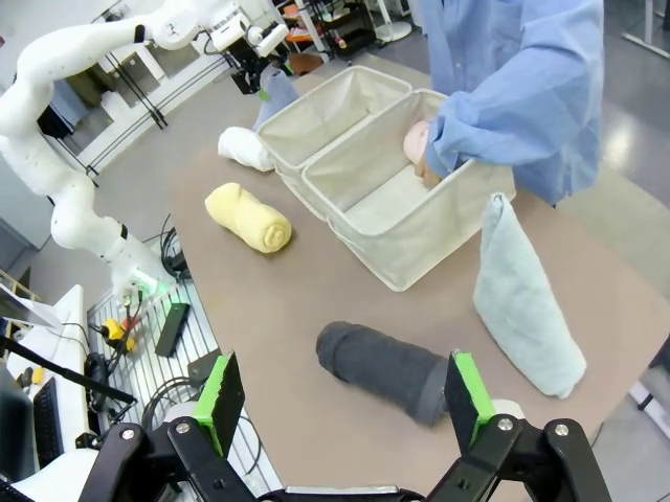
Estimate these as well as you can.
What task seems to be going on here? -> Rolled or folded cloths seem to be getting sorted into fabric bins.
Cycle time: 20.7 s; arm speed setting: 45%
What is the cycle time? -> The cycle time is 20.7 s.
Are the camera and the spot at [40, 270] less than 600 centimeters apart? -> yes
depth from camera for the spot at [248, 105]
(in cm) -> ~311.7 centimeters
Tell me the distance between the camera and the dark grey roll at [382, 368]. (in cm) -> ~45.3 centimeters
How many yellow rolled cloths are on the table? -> There is one yellow rolled cloth on the table.
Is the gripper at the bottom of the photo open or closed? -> It is open.
